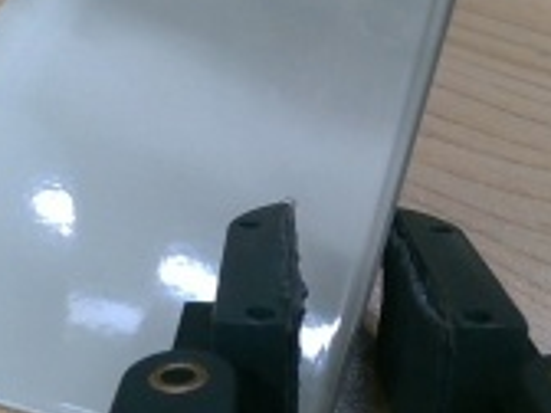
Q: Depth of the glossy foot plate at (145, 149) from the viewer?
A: 13.2 centimeters from the camera.
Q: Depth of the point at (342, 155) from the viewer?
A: 13.2 centimeters from the camera.
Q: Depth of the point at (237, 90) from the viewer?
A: 14.0 centimeters from the camera.
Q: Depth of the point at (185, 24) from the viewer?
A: 14.9 centimeters from the camera.
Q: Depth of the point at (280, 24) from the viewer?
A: 14.9 centimeters from the camera.
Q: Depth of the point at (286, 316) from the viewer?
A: 7.3 centimeters from the camera.
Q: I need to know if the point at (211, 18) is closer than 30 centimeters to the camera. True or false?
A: true
